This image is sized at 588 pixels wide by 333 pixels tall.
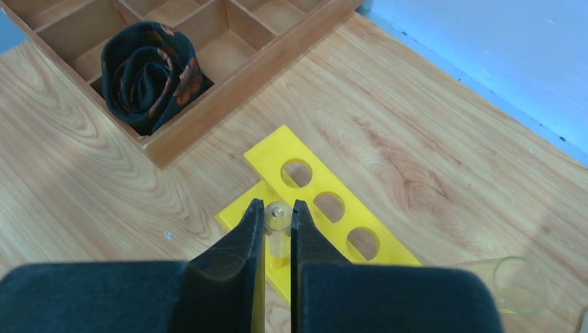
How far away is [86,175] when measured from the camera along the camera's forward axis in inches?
11.68

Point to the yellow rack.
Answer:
(331, 205)

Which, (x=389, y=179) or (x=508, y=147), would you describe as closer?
(x=389, y=179)

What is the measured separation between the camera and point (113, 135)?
0.32 meters

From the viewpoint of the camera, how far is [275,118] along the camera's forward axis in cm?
33.5

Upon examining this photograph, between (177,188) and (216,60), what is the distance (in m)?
0.15

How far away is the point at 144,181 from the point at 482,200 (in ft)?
1.10

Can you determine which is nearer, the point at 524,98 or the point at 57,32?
the point at 57,32

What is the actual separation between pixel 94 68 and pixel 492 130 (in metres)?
0.45

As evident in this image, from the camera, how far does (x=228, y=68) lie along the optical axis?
0.35m

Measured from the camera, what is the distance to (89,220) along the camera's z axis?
28.1 cm

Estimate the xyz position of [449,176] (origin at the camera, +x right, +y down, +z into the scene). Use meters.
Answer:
(0.160, 0.011, 0.322)

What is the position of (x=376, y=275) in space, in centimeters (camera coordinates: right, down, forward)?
(0.9, 1.2, 3.3)

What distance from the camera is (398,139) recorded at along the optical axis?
335 millimetres

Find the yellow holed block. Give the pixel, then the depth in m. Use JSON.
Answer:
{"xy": [312, 189], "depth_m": 0.212}

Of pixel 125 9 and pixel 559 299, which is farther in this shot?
pixel 125 9

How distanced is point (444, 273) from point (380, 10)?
1.513 feet

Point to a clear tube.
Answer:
(277, 231)

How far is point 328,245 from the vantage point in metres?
0.09

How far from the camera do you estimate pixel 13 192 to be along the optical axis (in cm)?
28.6
